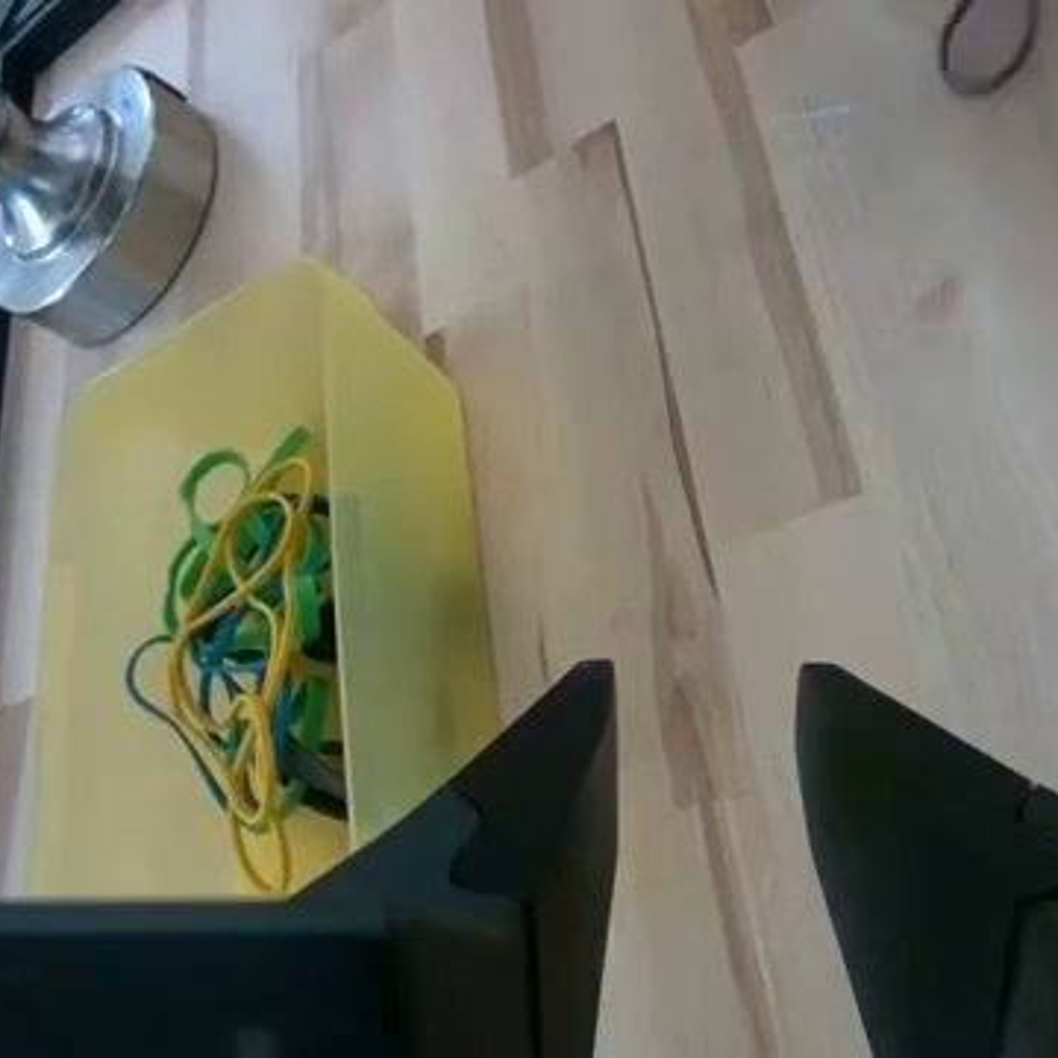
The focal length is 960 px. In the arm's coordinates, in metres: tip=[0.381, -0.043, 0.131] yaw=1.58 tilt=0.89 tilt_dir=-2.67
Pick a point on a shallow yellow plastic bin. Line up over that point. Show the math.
Shallow yellow plastic bin: at (292, 357)
Going straight down, the gripper lands at: (943, 823)
Error right in the image: about -0.172 m
Error up in the image: about 0.150 m
Image right, in the arm's axes = (cos(yaw), sin(yaw)) = (cos(1.58), sin(1.58)) = (-0.009, 1.000)
Image up, in the arm's axes = (-sin(yaw), cos(yaw)) = (-1.000, -0.009)
Move = error right * image right + error up * image up = -0.172 * (-0.009, 1.000) + 0.150 * (-1.000, -0.009) = (-0.148, -0.173) m
Goal = tip + move = (0.381, -0.043) + (-0.148, -0.173) = (0.233, -0.216) m
Distance to move = sqrt((-0.148)^2 + (-0.173)^2) = 0.228 m
Lined up before moving (within 0.02 m)? 0.228 >= 0.02, so no
